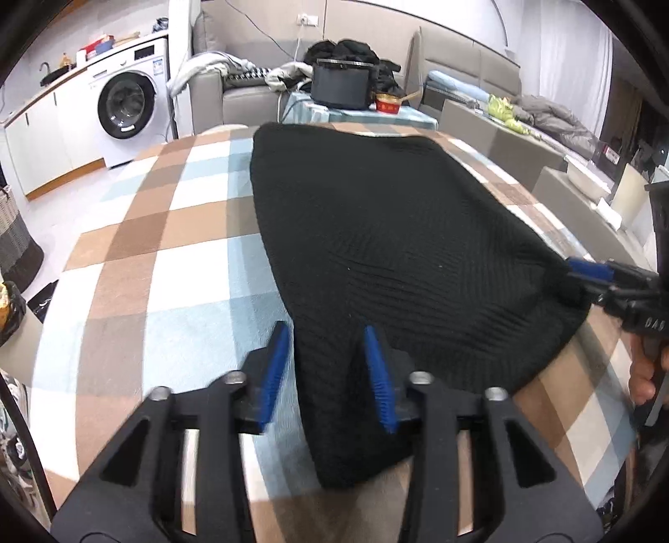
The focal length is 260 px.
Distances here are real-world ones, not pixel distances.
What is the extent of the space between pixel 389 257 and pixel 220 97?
5.437 feet

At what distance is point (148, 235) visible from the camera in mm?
200

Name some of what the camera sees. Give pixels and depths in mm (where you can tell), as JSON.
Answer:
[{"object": "black knitted garment", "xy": [376, 233], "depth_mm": 171}, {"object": "table", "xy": [175, 267], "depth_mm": 178}, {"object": "black box", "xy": [341, 85], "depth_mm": 912}, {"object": "washing machine", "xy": [125, 104]}, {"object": "red bowl", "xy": [387, 104], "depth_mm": 1019}]

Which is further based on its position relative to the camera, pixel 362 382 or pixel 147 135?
pixel 147 135

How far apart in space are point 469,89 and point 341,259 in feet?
10.844

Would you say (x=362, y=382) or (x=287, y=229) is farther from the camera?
(x=287, y=229)

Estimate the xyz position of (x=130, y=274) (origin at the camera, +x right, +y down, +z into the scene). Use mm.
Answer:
(-161, 7, 167)

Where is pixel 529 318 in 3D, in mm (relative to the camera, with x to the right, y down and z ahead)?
(144, 37, 140)

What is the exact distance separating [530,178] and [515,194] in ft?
2.445

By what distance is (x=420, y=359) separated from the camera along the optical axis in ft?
0.400

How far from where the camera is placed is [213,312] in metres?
0.157

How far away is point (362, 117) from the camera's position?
3.171 feet

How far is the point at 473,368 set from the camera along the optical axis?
11.9 centimetres

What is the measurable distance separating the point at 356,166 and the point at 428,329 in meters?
0.176

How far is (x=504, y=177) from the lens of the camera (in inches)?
15.72

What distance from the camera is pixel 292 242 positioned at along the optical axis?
16.1 cm

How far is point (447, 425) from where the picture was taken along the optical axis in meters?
0.053

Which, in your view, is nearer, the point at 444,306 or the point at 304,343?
the point at 304,343
